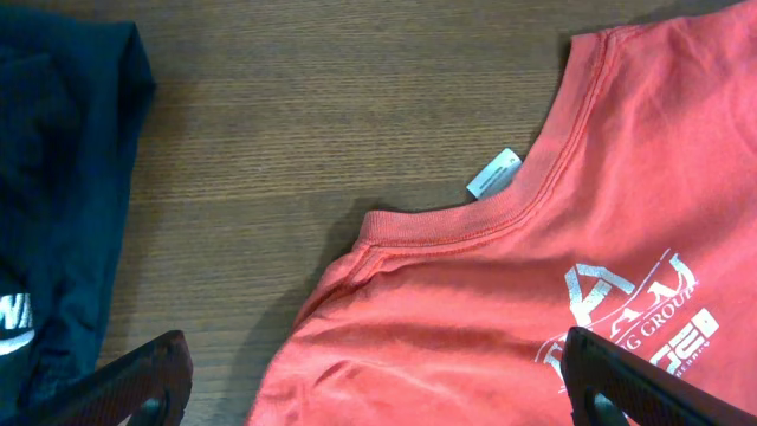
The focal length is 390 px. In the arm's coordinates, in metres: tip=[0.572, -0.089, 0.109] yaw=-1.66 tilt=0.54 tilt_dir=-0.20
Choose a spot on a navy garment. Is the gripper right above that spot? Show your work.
Navy garment: at (77, 86)
Going straight down, the gripper lands at: (363, 292)
Error right in the image: about -0.123 m
Error up in the image: about 0.090 m
Image right, in the arm's axes = (cos(yaw), sin(yaw)) = (cos(-1.66), sin(-1.66)) = (-0.089, -0.996)
Image up, in the arm's axes = (-sin(yaw), cos(yaw)) = (0.996, -0.089)
Move = error right * image right + error up * image up = -0.123 * (-0.089, -0.996) + 0.090 * (0.996, -0.089) = (0.101, 0.114) m
New position = tip + move = (0.572, -0.089) + (0.101, 0.114) = (0.673, 0.025) m
Length of the move = sqrt(0.101^2 + 0.114^2) = 0.152 m
Lined up (within 0.02 m)? 0.152 >= 0.02, so no
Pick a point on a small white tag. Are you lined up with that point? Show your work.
Small white tag: at (492, 179)
Going straight down, the gripper lands at: (363, 292)
Error right in the image: about 0.072 m
Error up in the image: about 0.063 m
Image right, in the arm's axes = (cos(yaw), sin(yaw)) = (cos(-1.66), sin(-1.66)) = (-0.089, -0.996)
Image up, in the arm's axes = (-sin(yaw), cos(yaw)) = (0.996, -0.089)
Move = error right * image right + error up * image up = 0.072 * (-0.089, -0.996) + 0.063 * (0.996, -0.089) = (0.056, -0.077) m
New position = tip + move = (0.572, -0.089) + (0.056, -0.077) = (0.628, -0.166) m
Length of the move = sqrt(0.056^2 + (-0.077)^2) = 0.095 m
Lined up (within 0.02 m)? 0.095 >= 0.02, so no
